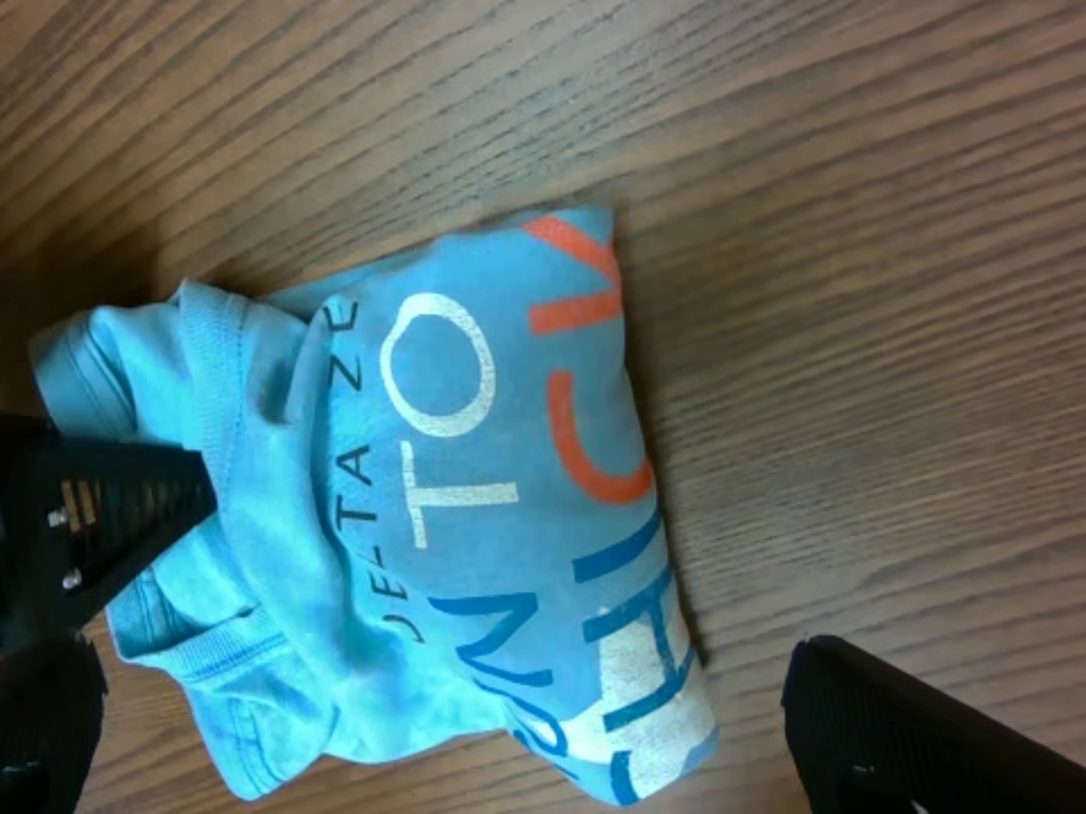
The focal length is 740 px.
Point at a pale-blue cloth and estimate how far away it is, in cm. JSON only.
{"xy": [415, 598], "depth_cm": 23.1}
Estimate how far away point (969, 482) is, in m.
0.23
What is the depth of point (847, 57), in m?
0.20
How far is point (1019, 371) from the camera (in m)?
0.22
